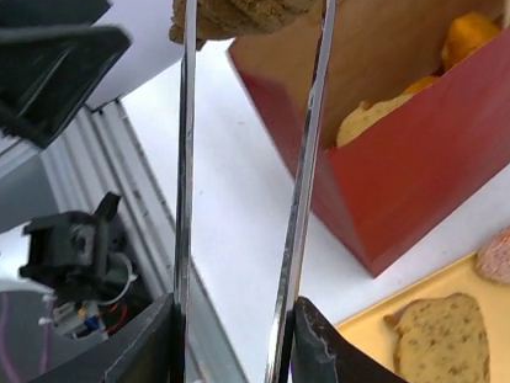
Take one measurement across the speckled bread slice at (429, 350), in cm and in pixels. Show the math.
Actual size ~ 8.3 cm
Endpoints: (394, 356), (487, 342)
Size in pixels = sqrt((487 - 394)**2 + (356 - 342)**2) = 94 px
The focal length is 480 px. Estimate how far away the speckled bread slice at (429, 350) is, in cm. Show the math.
Distance = focal length * actual size / size in pixels = 480 * 8.3 / 94 = 42.4 cm
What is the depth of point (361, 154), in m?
0.287
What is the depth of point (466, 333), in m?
0.441
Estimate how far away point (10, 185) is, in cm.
73.1
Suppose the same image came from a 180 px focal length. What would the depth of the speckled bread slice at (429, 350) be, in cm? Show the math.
Distance = focal length * actual size / size in pixels = 180 * 8.3 / 94 = 15.9 cm
